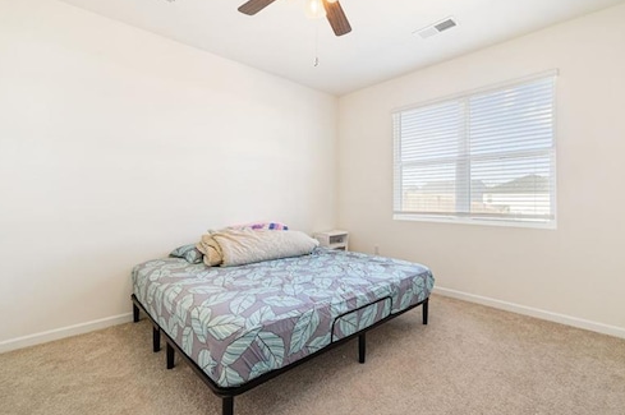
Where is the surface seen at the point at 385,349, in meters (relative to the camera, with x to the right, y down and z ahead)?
(0.54, 1.00, 2.10)

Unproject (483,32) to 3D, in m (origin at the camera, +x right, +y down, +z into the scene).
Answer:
(1.56, -1.59, 2.47)

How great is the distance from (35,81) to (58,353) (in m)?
1.96

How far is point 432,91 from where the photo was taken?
318 centimetres

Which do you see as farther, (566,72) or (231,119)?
(231,119)

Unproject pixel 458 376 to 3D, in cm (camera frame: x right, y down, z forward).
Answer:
(90, 102, 175)

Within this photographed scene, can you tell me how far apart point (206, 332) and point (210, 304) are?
0.61 ft

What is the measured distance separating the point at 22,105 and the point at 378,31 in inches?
111

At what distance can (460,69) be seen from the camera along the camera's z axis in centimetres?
292

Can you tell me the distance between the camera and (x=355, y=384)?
173 cm

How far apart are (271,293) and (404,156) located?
249 cm

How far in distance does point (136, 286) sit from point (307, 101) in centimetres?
286

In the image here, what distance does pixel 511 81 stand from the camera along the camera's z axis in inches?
101

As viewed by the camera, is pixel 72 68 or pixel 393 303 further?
pixel 72 68

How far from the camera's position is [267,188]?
11.9 ft

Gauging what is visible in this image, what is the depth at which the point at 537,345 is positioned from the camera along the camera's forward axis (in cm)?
203

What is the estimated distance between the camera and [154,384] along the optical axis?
72.2 inches

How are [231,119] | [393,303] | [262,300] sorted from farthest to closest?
[231,119], [393,303], [262,300]

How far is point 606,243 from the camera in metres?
2.12

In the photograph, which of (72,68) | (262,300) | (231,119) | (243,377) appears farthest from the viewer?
(231,119)

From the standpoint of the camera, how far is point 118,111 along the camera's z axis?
2.68 m

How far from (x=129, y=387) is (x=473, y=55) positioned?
384 cm

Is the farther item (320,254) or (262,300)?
(320,254)
